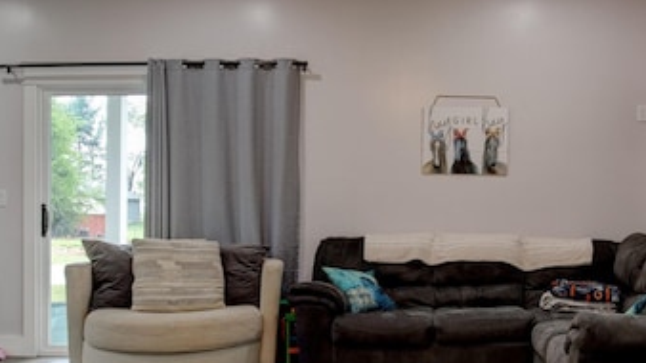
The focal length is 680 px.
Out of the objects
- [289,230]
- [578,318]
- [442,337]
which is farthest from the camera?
[289,230]

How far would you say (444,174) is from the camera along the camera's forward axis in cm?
477

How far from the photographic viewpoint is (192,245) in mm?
4424

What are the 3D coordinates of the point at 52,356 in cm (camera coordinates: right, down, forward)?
(-194, 128, 522)

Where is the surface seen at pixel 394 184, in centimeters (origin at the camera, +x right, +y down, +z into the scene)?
(52, 2, 483)

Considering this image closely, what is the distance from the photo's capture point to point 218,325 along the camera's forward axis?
3.95 metres

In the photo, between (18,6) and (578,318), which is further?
(18,6)

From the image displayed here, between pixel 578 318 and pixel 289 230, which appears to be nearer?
pixel 578 318

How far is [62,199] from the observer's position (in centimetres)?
533

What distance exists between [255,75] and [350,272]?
1.59 m

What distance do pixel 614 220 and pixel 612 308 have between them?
3.08ft

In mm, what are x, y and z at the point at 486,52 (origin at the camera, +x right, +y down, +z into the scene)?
(1166, -918, 4778)

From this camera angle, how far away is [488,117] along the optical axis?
473 cm

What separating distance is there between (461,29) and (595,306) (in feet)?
7.06

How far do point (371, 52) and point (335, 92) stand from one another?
15.2 inches

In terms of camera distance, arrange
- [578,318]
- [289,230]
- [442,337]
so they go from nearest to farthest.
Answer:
1. [578,318]
2. [442,337]
3. [289,230]

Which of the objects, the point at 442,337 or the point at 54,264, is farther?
the point at 54,264

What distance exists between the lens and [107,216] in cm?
526

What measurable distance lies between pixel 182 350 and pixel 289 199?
1.38 m

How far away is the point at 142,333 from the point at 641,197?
3.37 m

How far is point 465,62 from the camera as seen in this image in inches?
189

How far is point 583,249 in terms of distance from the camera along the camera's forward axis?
431 centimetres

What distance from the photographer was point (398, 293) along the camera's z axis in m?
4.43
